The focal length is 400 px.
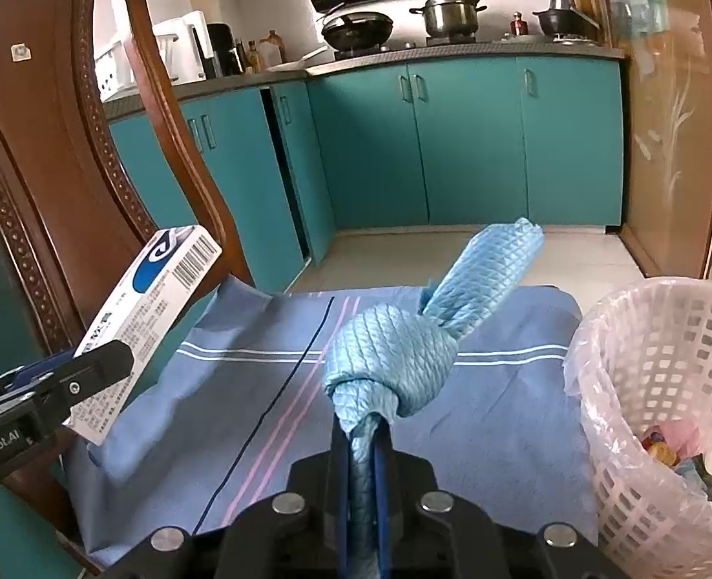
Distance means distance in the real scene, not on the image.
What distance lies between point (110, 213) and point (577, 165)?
1.566 meters

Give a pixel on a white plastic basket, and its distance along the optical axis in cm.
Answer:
(679, 358), 31.8 cm

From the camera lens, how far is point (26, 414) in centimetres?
9.2

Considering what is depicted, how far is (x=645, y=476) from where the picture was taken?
0.504 feet

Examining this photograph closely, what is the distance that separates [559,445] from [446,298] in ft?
0.594

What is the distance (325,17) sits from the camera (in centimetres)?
160.8

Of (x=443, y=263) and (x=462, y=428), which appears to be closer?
(x=462, y=428)

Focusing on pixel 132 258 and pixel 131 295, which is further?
pixel 132 258

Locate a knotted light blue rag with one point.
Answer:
[395,358]

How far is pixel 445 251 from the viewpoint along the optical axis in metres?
1.534

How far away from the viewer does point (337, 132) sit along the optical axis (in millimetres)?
1575

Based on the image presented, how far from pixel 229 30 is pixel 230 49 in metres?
0.106

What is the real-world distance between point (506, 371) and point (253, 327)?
0.993ft

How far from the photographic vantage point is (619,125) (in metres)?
1.205

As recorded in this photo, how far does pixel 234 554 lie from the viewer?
0.188ft

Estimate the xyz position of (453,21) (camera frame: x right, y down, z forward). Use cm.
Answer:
(40.0, -115.2, 137.5)

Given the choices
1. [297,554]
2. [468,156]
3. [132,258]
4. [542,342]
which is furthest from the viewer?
[468,156]

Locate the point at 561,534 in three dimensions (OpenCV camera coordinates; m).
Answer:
(0.040, 0.047, 0.059)

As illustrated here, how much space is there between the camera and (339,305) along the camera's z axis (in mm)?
464
